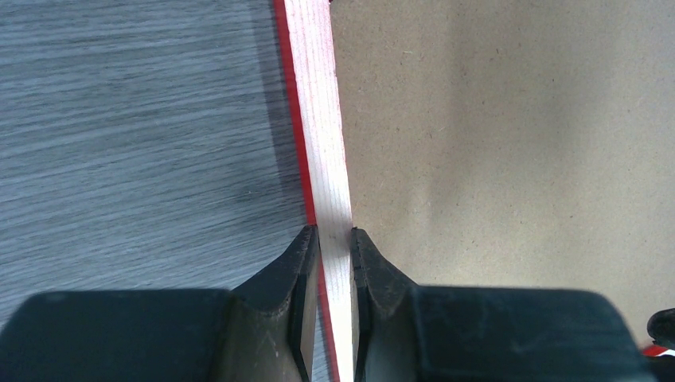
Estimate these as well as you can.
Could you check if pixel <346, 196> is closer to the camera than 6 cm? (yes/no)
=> No.
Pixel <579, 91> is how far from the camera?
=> About 17.8 cm.
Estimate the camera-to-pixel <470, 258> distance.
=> Roughly 18.9 cm.
